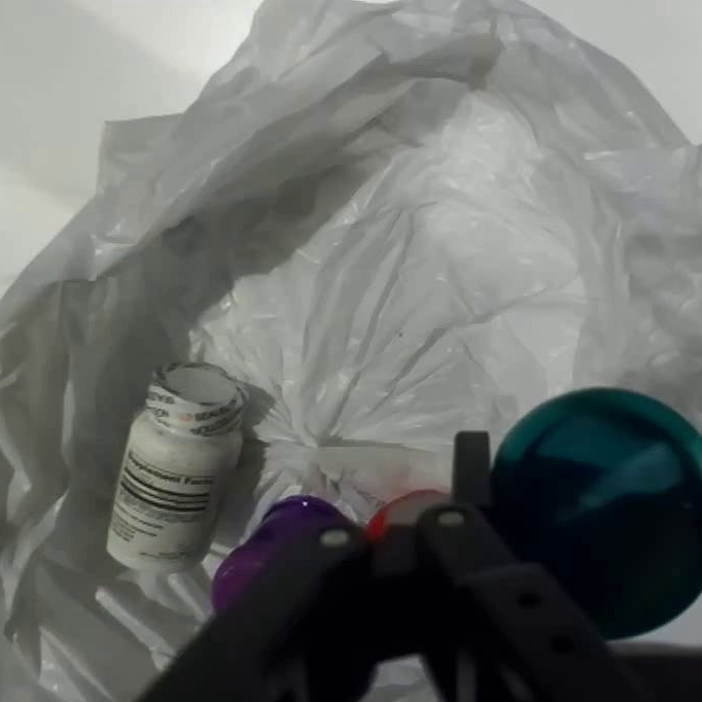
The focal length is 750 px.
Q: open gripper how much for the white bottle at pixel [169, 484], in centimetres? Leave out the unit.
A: 4.2
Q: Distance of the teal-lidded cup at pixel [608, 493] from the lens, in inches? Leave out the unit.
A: 6.2
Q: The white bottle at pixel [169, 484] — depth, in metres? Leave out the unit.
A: 0.307
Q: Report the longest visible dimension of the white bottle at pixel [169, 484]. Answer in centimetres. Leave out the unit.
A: 9.1
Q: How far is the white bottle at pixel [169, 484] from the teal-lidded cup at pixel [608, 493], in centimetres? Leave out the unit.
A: 21.2
